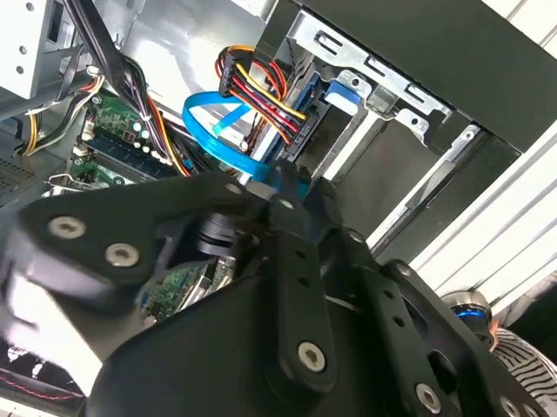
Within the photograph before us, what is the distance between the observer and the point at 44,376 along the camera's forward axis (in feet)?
1.025

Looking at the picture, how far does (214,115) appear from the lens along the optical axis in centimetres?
33.3

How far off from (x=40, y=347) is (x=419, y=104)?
0.160 m

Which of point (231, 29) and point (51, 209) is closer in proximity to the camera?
point (51, 209)

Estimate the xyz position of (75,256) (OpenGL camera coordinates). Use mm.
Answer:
(-37, -9, -63)

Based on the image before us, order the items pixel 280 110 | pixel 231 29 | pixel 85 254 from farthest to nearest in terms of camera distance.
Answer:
pixel 231 29, pixel 280 110, pixel 85 254

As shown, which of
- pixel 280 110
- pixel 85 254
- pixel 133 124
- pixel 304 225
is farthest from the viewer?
pixel 133 124

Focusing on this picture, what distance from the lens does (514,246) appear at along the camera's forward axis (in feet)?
1.292

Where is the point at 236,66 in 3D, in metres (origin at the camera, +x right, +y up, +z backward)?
(-0.020, 0.070, -0.171)

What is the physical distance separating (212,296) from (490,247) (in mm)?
415

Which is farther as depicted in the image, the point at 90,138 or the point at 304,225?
the point at 90,138

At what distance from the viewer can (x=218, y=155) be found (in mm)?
156

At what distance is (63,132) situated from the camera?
0.330 meters

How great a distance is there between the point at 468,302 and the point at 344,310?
406 mm

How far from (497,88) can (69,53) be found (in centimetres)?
27.2

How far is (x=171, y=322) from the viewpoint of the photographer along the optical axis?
0.066 m

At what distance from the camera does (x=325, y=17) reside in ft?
0.446

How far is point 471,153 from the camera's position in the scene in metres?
0.163

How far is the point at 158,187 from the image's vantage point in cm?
9.4

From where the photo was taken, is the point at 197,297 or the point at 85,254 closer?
the point at 85,254

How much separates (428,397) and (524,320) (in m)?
0.771

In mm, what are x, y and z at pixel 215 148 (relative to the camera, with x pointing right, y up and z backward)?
(-27, 26, -155)
